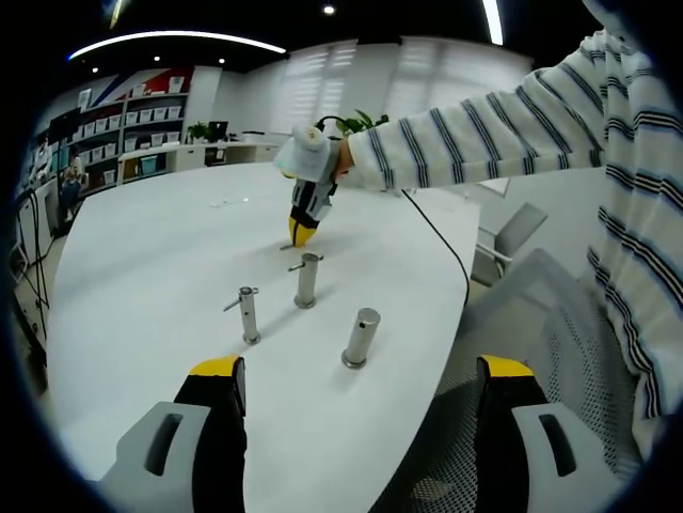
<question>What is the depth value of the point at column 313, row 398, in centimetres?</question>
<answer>around 16.8 cm</answer>
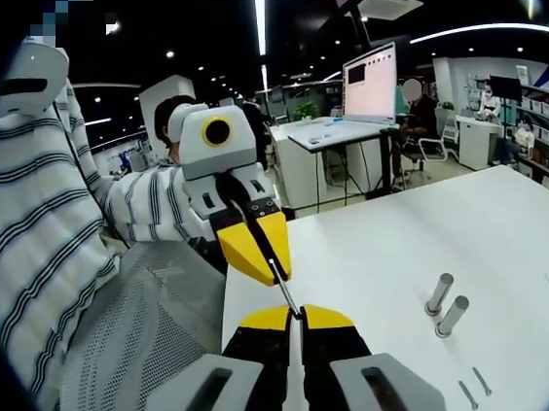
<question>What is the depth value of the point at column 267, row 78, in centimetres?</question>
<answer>around 505.5 cm</answer>
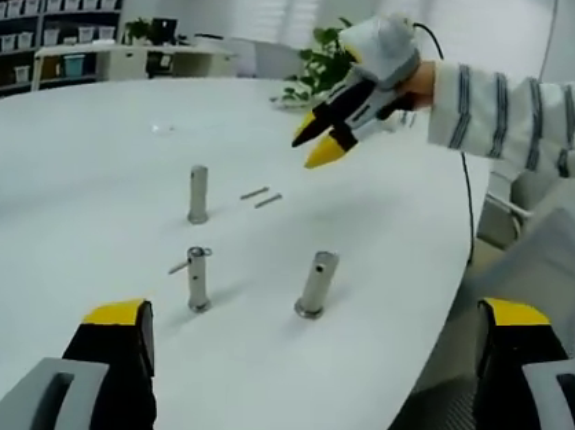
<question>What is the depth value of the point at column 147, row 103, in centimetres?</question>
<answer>around 69.1 cm</answer>
